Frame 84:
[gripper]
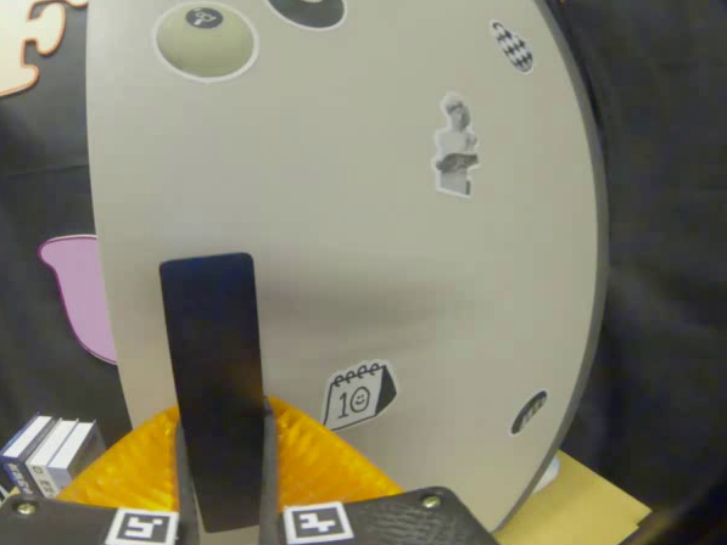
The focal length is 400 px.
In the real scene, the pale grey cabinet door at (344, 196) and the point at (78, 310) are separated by 63.4 cm, point to point.
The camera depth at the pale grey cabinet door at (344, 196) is 16.4 cm.
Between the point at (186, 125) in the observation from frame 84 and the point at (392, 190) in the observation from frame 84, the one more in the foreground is the point at (186, 125) in the observation from frame 84.
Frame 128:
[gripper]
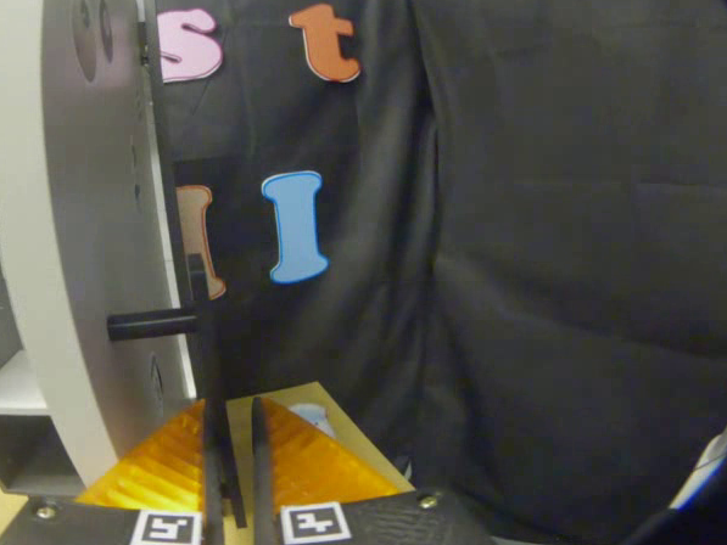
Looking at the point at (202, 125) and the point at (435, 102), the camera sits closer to the point at (202, 125).
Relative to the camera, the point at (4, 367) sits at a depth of 47.1 cm.
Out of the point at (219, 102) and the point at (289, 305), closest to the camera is the point at (219, 102).
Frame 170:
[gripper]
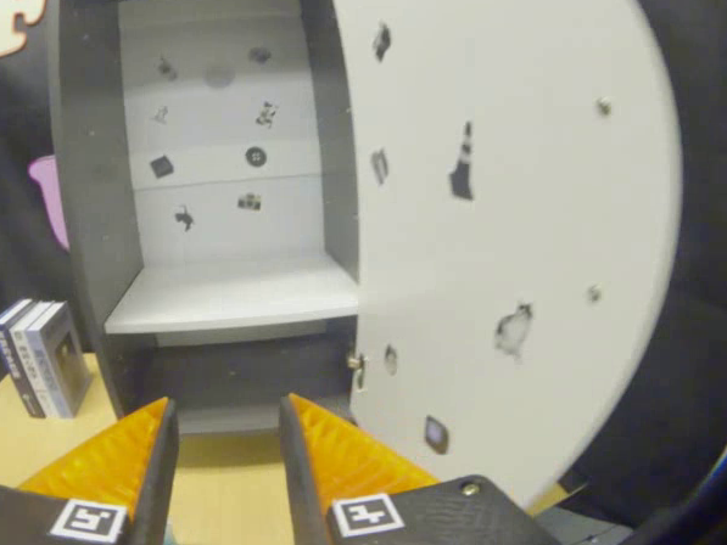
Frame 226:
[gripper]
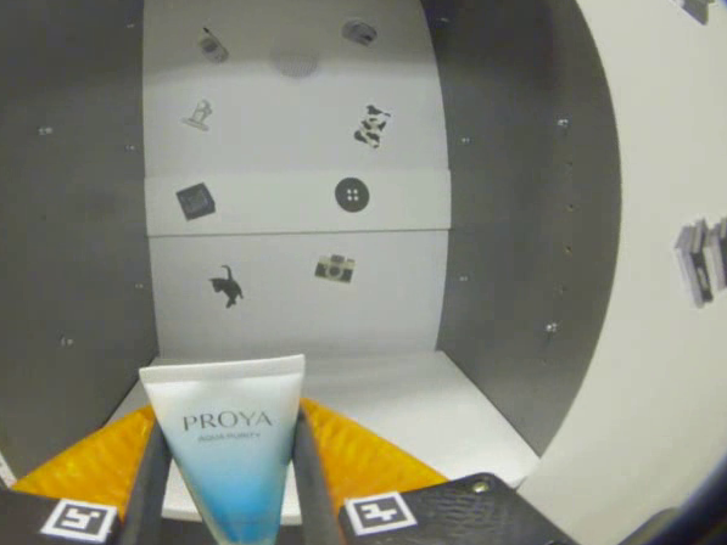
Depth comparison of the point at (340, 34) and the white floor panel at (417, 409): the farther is the point at (340, 34).
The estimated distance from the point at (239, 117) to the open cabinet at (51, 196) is 25.9 cm.
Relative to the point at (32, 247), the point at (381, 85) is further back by 25.1 cm.
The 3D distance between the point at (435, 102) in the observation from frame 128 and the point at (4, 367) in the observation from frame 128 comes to 128.3 cm.
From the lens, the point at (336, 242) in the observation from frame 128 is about 104.2 cm away.
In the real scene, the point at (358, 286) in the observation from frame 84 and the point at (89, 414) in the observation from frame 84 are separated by 71.4 cm, point to point.
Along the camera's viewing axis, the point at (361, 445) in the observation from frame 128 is 78.8 cm out.
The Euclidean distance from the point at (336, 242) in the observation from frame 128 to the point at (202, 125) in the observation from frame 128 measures 47.9 cm.
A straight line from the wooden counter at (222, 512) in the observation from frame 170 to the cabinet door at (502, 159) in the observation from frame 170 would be 60.8 cm long.
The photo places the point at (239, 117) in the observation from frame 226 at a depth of 40.1 cm.
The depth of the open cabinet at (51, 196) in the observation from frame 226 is 19.8 cm.
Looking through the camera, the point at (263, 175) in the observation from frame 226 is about 42.1 cm away.
